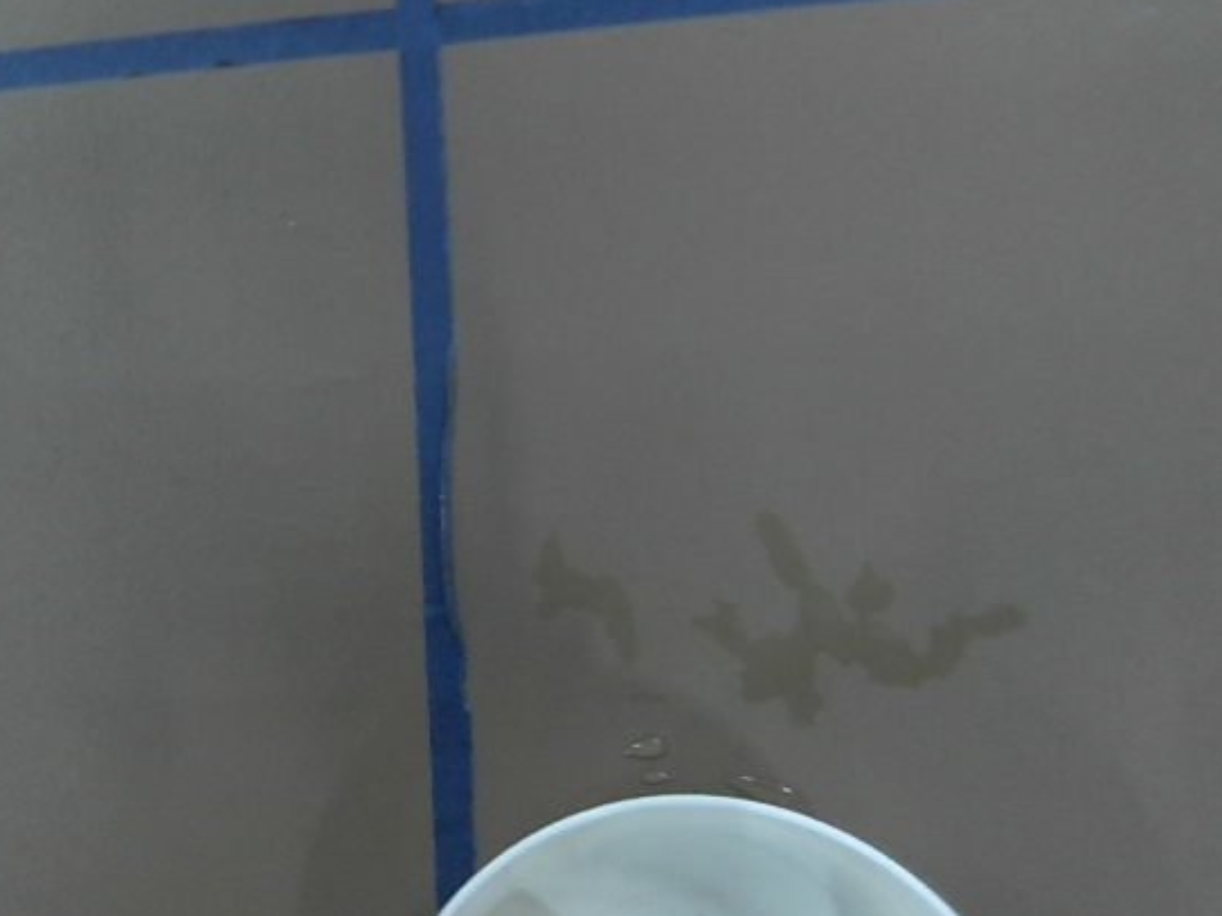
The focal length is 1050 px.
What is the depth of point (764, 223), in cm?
23.4
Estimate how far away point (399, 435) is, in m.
0.244
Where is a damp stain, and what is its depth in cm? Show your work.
Position in the image: (570, 588)
Edges: (535, 566), (637, 640)
Size in the image = √((637 - 535)² + (640 - 566)²) = 126 px
True size ≈ 2.9 cm
Distance = focal length · true size / size in the image = 1050 · 2.9 / 126 = 24.2 cm
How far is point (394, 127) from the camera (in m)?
0.245
